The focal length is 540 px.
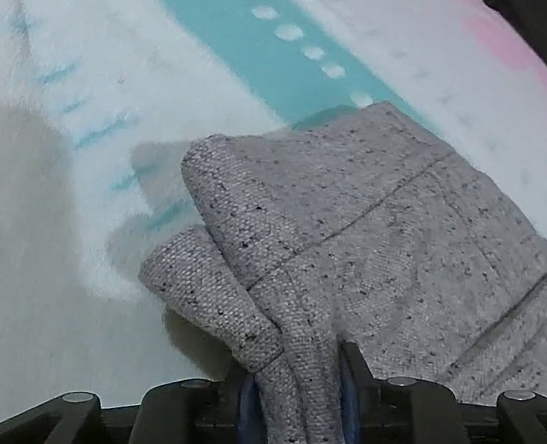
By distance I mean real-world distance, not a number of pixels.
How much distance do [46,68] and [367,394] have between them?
7.74 inches

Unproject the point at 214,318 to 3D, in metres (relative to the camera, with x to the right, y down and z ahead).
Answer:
(-0.017, 0.028, 0.155)

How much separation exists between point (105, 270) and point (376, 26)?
0.917ft

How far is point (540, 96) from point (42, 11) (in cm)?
40.9

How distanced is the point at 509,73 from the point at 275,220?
0.360 m

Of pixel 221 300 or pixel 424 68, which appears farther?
pixel 424 68

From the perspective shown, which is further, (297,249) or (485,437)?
(297,249)

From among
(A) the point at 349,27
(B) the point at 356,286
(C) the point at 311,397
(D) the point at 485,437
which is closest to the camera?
(D) the point at 485,437

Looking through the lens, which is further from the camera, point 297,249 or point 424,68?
point 424,68

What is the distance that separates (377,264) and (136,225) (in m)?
0.089

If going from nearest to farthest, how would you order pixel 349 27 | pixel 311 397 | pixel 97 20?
pixel 311 397
pixel 97 20
pixel 349 27

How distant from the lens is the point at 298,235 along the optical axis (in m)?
0.173

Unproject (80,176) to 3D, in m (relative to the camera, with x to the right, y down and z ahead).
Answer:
(-0.074, -0.018, 0.198)

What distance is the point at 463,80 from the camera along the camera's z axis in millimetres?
382

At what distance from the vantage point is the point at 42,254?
174 mm

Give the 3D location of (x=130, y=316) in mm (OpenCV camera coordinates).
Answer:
(-49, 31, 175)

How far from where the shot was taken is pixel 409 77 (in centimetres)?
34.6

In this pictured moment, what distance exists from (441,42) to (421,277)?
287mm

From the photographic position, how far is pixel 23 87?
20.8 cm

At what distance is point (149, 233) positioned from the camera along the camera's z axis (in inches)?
7.72

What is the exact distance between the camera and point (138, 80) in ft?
0.785

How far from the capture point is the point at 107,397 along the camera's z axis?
6.17 inches

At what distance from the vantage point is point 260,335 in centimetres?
15.0
